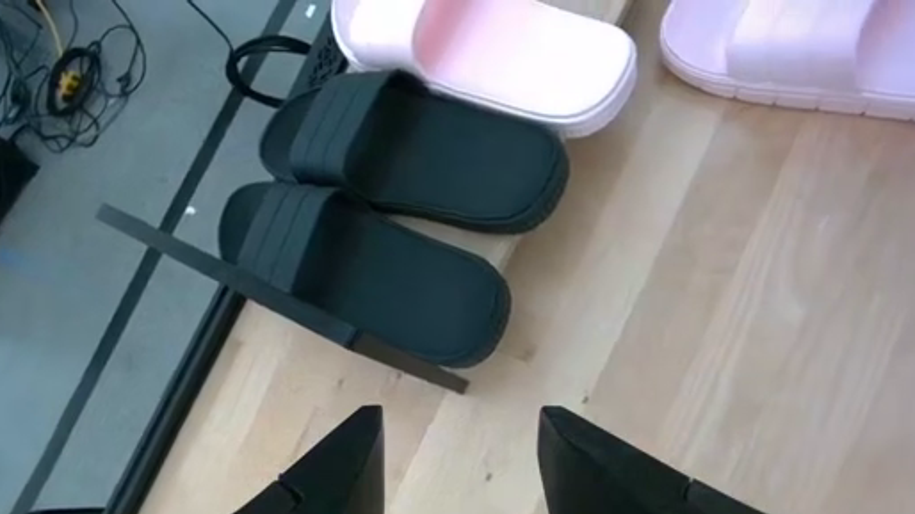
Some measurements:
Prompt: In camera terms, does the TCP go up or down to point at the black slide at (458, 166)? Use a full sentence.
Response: For the fingers to point right at the black slide at (458, 166), the wrist-cam view says move up.

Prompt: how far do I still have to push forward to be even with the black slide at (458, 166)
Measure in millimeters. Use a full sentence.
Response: Only counting the approach direction, the black slide at (458, 166) is forward of the fingertip plane by 304 mm.

